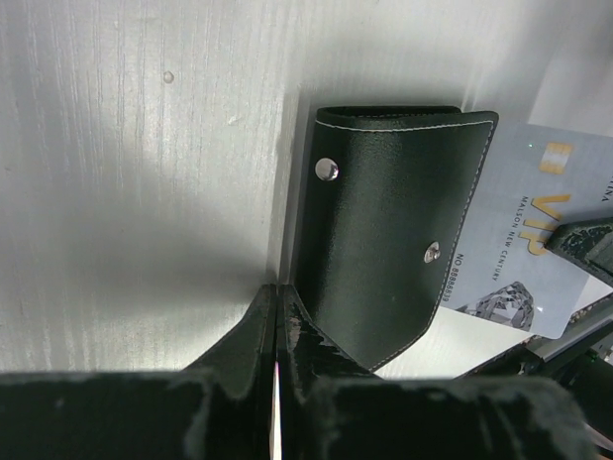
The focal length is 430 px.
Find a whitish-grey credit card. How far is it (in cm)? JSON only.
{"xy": [550, 219], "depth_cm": 16.7}
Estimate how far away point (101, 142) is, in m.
0.098
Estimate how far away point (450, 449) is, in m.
0.030
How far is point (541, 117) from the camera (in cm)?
20.4
